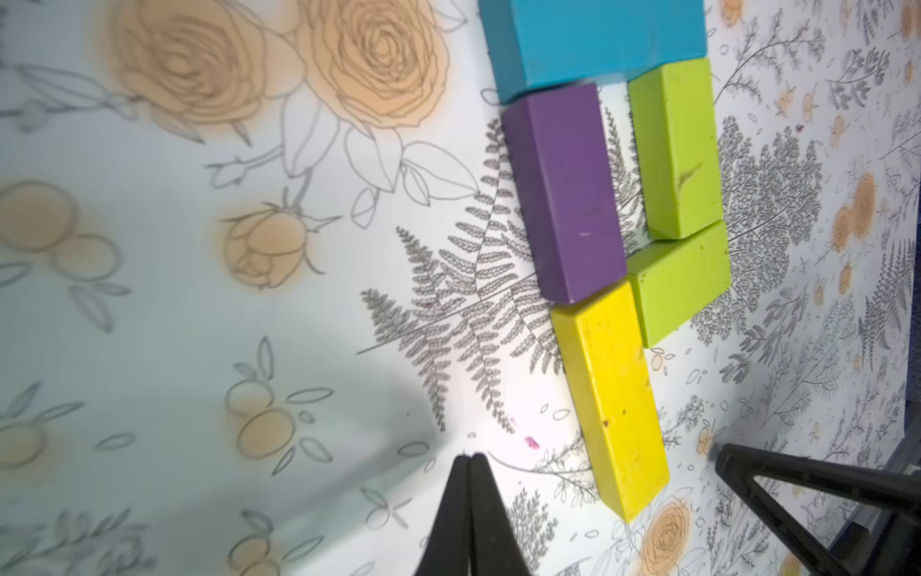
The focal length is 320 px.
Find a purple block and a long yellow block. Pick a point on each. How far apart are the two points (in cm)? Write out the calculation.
Purple block: at (554, 130), depth ≈ 9.6 cm
Long yellow block: at (596, 327), depth ≈ 11.2 cm
Difference in the image plane ≈ 5.9 cm
Depth difference = 11.2 − 9.6 = 1.6 cm
Straight-line distance = √(difference in the image plane² + depth difference²) = √(5.9² + 1.6²) = 6.1 cm
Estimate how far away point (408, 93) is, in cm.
9.0
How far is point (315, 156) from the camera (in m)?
0.082
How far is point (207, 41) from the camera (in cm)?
7.0
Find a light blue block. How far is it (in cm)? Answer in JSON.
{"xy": [554, 42], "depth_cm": 9.3}
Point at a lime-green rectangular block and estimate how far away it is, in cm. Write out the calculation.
Position in the image: (673, 92)
Edges: (638, 155), (717, 144)
Apparent size = √((717 − 638)² + (155 − 144)²) = 80 px
Real size ≈ 3.2 cm
Distance from the camera = focal length × real size / apparent size = 320 × 3.2 / 80 = 12.8 cm
